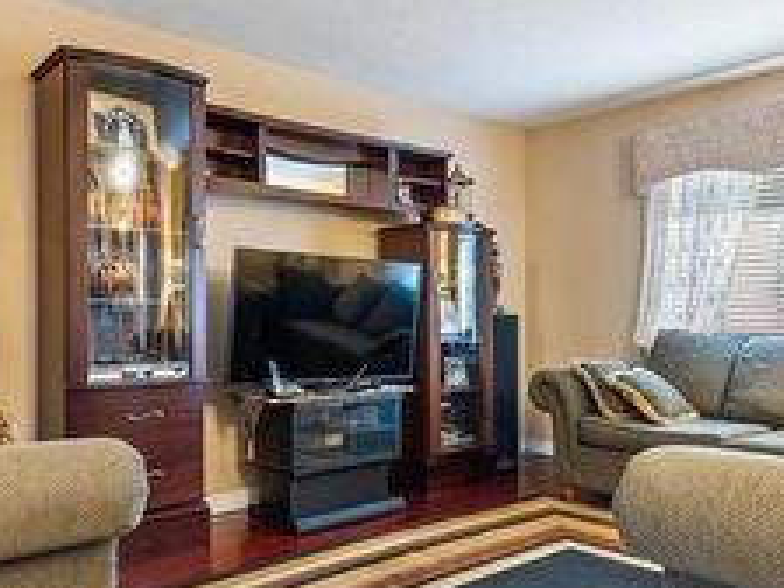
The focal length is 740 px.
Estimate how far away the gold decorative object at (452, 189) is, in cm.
457.4
